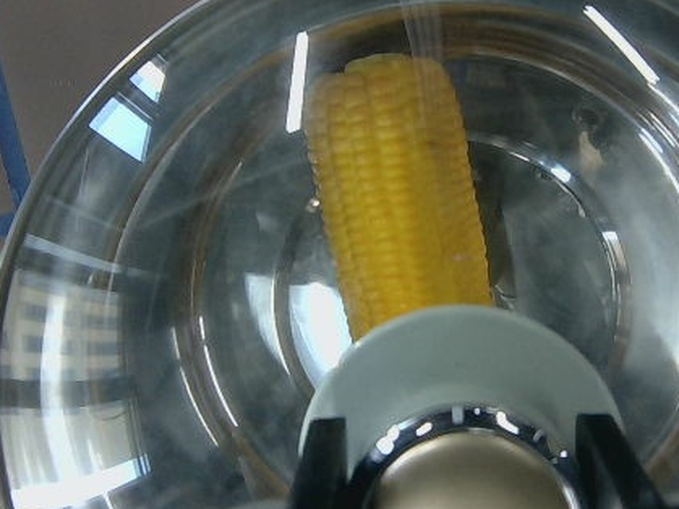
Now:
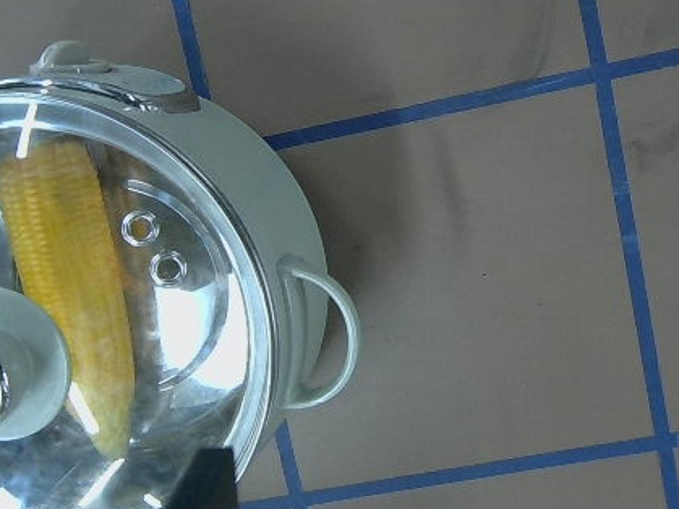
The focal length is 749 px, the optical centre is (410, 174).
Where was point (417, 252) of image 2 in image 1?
out of view
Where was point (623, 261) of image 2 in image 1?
out of view
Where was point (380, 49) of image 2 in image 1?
out of view
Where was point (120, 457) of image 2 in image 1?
out of view
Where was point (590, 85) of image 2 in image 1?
out of view
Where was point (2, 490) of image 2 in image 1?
out of view
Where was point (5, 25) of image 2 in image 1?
out of view
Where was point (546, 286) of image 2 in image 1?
out of view
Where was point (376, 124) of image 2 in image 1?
out of view
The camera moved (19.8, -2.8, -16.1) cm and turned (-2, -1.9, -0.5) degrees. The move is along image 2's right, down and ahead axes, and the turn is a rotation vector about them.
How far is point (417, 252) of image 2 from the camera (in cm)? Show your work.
Same point in image 1: out of view, so can't triangulate
Estimated depth ≈ 47.1 cm
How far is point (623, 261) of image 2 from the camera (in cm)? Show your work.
Same point in image 1: out of view, so can't triangulate
Estimated depth ≈ 46.2 cm
